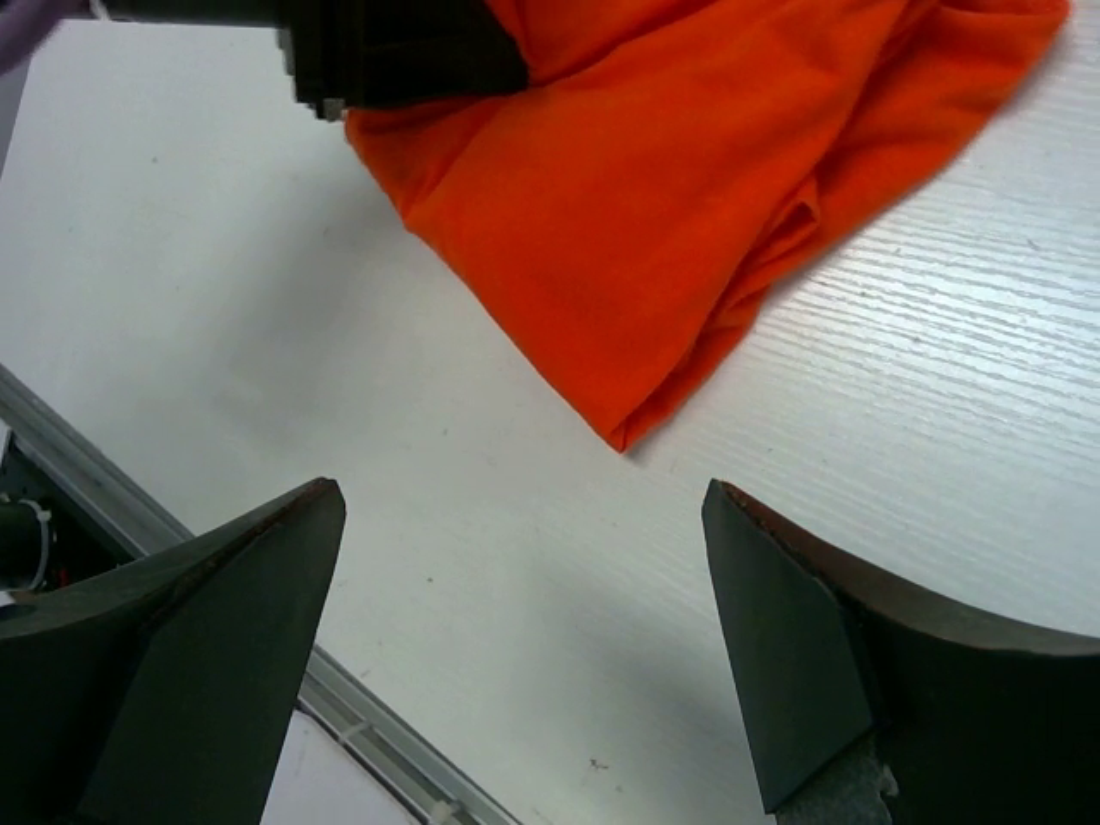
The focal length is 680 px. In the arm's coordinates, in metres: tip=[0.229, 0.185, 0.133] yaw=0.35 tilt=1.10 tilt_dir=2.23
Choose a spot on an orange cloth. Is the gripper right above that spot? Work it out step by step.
Orange cloth: pixel (693, 146)
Going straight down, the gripper lands at: (700, 502)
Error right in the image ≈ 0.012 m
Error up in the image ≈ 0.122 m
Image right, in the arm's axes = (cos(yaw), sin(yaw)) = (cos(0.35), sin(0.35)) = (0.939, 0.343)
Image up, in the arm's axes = (-sin(yaw), cos(yaw)) = (-0.343, 0.939)
Move = error right × image right + error up × image up = 0.012 × (0.939, 0.343) + 0.122 × (-0.343, 0.939) = (-0.031, 0.119) m
New position = tip + move = (0.229, 0.185) + (-0.031, 0.119) = (0.198, 0.304) m
Distance to move = √((-0.031)² + 0.119²) = 0.123 m
Lined up (within 0.02 m)? 0.123 ≥ 0.02, so no
